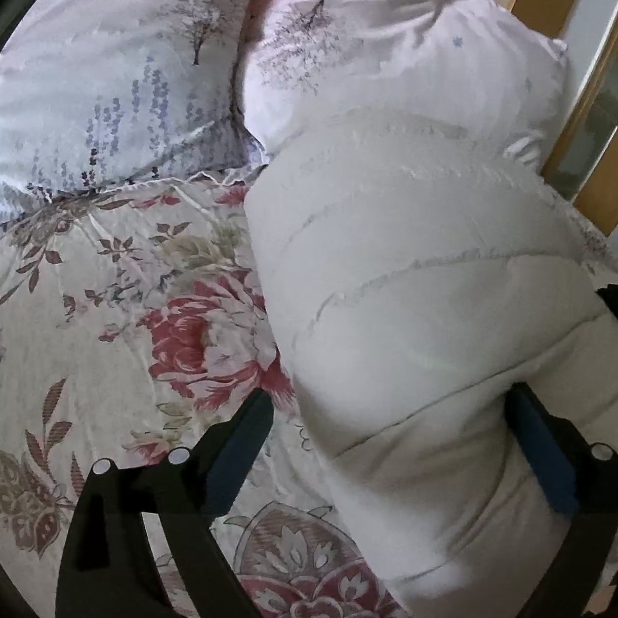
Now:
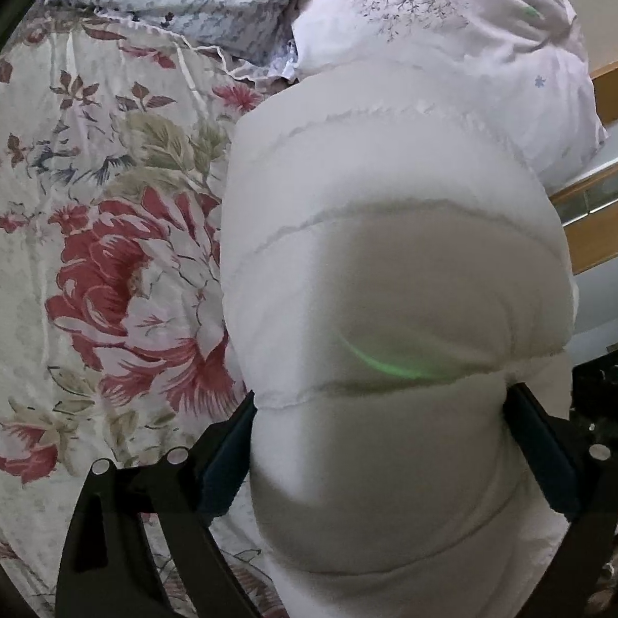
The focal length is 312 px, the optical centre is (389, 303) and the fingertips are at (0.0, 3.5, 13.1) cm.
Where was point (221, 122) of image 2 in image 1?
[231, 220]
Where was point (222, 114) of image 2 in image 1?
[229, 214]
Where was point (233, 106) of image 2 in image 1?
[235, 204]
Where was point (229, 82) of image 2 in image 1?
[224, 190]
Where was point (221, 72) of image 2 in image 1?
[215, 186]
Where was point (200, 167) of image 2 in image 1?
[227, 255]
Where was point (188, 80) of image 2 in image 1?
[193, 204]
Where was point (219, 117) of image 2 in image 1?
[228, 217]
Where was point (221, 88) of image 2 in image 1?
[221, 197]
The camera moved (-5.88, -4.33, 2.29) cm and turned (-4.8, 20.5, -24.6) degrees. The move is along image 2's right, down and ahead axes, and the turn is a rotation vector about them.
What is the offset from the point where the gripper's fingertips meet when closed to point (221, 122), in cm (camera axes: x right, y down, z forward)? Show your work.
Match in image 1: (231, 220)
Lens distortion: too large to triangulate
Depth ≈ 15.7 cm
Right of the camera ≈ -11.1 cm
Down from the camera ≈ -11.9 cm
From the fingertips = (right, down, depth) - fingertips = (-11.1, -11.9, 15.7) - (0.0, 3.5, 13.1) = (-11.1, -15.4, 2.6) cm
If I closed now, would that point be between the fingertips? no
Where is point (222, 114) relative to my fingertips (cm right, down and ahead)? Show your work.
Match in image 1: (229, 214)
Lens distortion: too large to triangulate
Depth ≈ 15.9 cm
Right of the camera ≈ -11.3 cm
Down from the camera ≈ -12.8 cm
From the fingertips = (right, down, depth) - fingertips = (-11.3, -12.8, 15.9) - (0.0, 3.5, 13.1) = (-11.3, -16.3, 2.8) cm
If I closed now, would that point be between the fingertips? no
